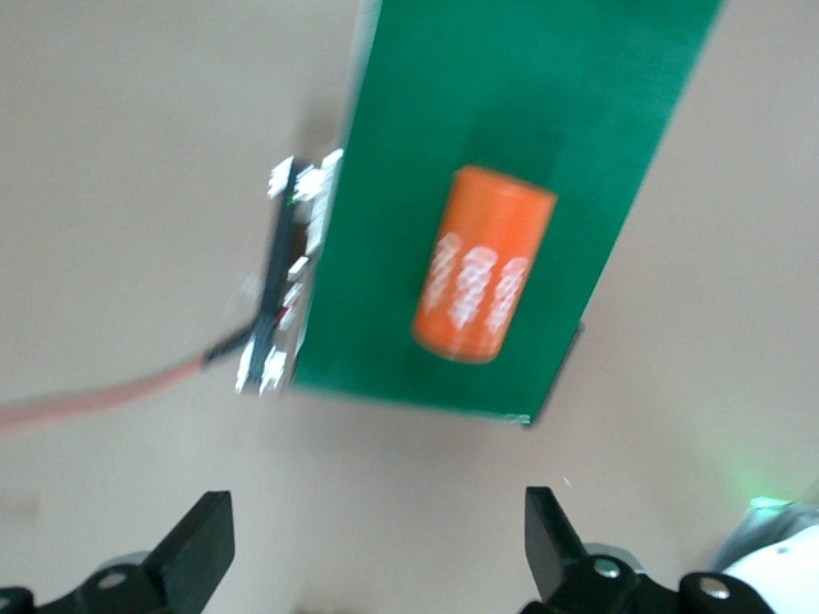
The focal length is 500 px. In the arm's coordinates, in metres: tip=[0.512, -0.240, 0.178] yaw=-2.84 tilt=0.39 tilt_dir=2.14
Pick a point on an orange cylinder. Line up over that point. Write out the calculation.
Orange cylinder: at (484, 261)
Going straight down, the gripper lands at: (370, 335)
Gap right in the image ≈ 0.052 m
Gap up in the image ≈ 0.050 m
Image right, in the arm's axes = (cos(yaw), sin(yaw)) = (cos(-2.84), sin(-2.84)) = (-0.955, -0.297)
Image up, in the arm's axes = (-sin(yaw), cos(yaw)) = (0.297, -0.955)
Move = gap right × image right + gap up × image up = 0.052 × (-0.955, -0.297) + 0.050 × (0.297, -0.955) = (-0.035, -0.063) m
New position = tip + move = (0.512, -0.240) + (-0.035, -0.063) = (0.477, -0.303) m
Length of the move = √((-0.035)² + (-0.063)²) = 0.072 m
Lined up already (within 0.02 m)? 0.072 ≥ 0.02, so no
